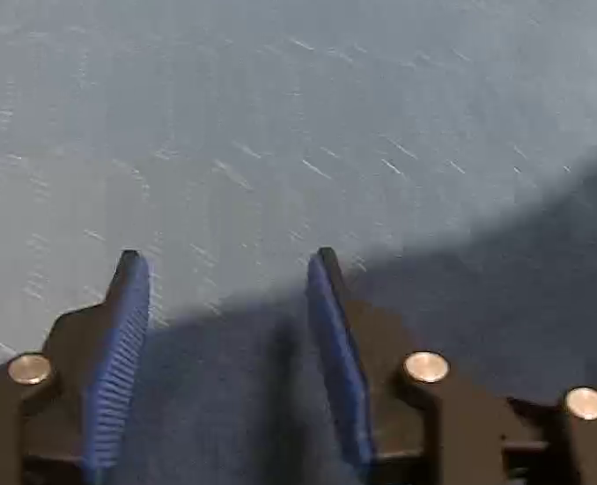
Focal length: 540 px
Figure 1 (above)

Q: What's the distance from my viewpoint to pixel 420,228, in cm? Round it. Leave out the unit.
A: 23
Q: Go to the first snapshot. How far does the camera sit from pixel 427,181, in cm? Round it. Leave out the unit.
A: 24
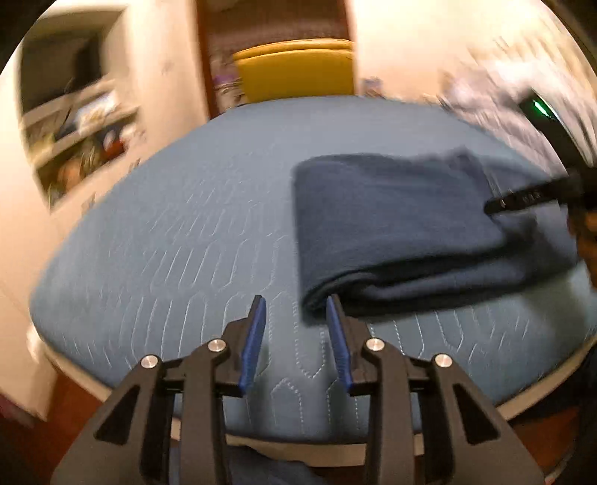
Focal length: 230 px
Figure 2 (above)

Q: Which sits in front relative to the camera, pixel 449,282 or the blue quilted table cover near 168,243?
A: pixel 449,282
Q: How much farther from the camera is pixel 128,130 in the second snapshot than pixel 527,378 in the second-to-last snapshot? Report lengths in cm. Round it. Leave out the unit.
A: 96
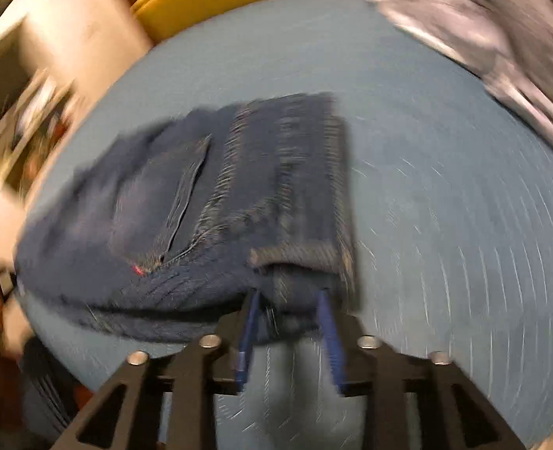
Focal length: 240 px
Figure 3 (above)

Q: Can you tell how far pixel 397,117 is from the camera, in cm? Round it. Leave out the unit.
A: 21
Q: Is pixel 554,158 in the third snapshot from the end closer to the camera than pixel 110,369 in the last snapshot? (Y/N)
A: N
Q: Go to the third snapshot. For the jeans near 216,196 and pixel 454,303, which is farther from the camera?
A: jeans near 216,196
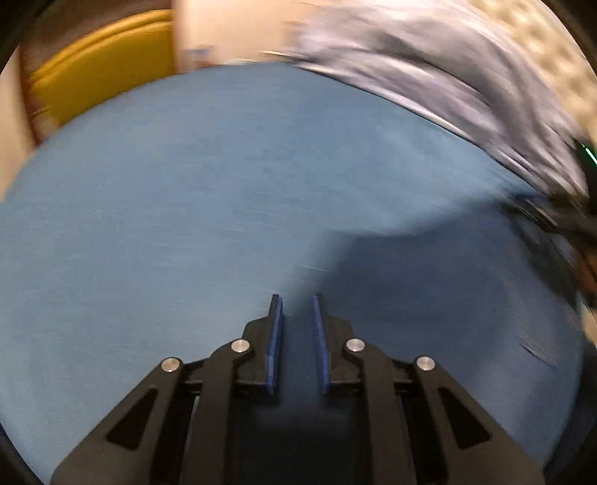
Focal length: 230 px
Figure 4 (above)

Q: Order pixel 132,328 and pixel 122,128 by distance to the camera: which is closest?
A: pixel 132,328
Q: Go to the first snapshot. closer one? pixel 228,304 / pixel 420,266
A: pixel 228,304
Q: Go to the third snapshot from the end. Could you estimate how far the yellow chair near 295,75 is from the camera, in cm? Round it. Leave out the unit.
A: 129
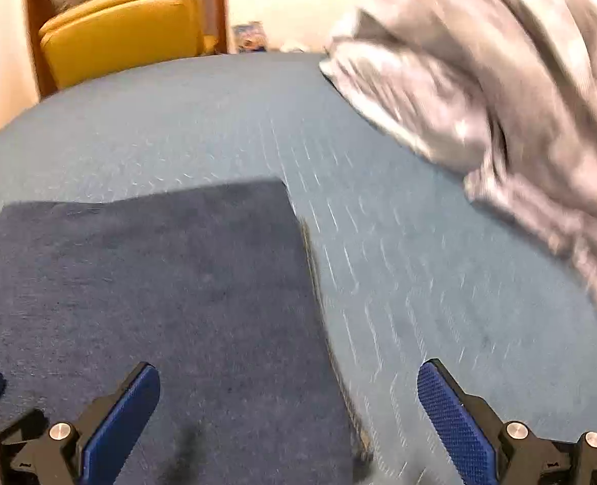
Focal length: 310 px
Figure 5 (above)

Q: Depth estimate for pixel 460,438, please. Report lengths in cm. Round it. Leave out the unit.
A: 7
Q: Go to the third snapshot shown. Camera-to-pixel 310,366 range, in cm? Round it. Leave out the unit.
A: 13
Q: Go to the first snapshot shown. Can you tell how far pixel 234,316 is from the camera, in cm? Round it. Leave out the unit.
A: 18
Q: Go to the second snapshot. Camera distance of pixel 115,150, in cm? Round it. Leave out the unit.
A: 107
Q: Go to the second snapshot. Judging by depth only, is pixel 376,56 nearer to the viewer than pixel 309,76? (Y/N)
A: N
